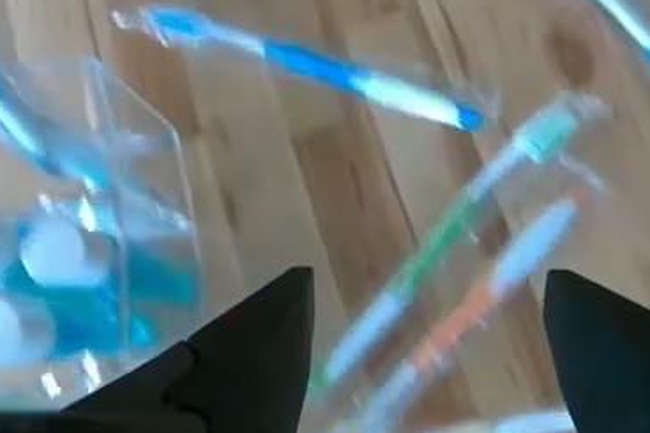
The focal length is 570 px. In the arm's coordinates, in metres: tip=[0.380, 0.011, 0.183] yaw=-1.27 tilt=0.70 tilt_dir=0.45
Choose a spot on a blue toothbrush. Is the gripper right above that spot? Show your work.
Blue toothbrush: pixel (175, 25)
Spot straight below the gripper: (460, 362)
Error right in the image ≈ -0.147 m
Error up in the image ≈ 0.180 m
Image right, in the arm's axes = (cos(yaw), sin(yaw)) = (cos(-1.27), sin(-1.27)) = (0.296, -0.955)
Image up, in the arm's axes = (-sin(yaw), cos(yaw)) = (0.955, 0.296)
Move = error right × image right + error up × image up = -0.147 × (0.296, -0.955) + 0.180 × (0.955, 0.296) = (0.128, 0.194) m
New position = tip + move = (0.380, 0.011) + (0.128, 0.194) = (0.508, 0.205) m
Length of the move = √(0.128² + 0.194²) = 0.232 m
Lined up (within 0.02 m)? 0.232 ≥ 0.02, so no
